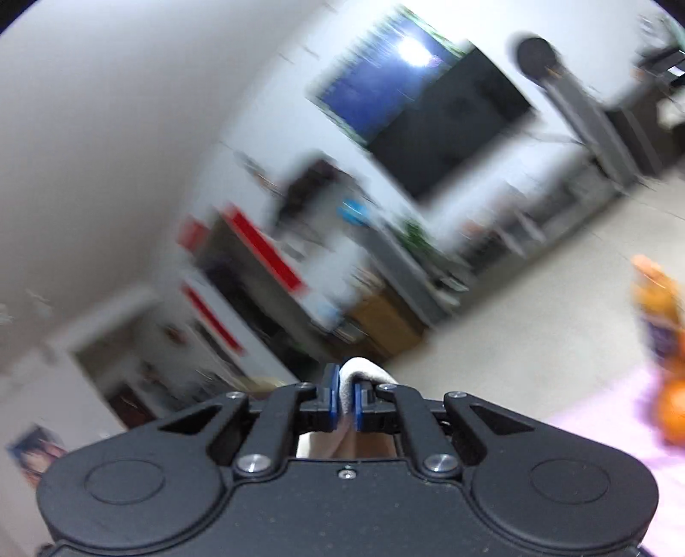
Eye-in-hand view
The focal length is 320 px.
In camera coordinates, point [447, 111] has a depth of 1.83 m.
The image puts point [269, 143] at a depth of 2.33 m.
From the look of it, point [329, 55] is 1.86 m from the camera.
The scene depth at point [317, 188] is 2.37 m.
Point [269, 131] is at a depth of 2.28 m.
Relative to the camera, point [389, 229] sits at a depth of 2.32 m.
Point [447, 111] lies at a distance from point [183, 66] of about 1.93 m.
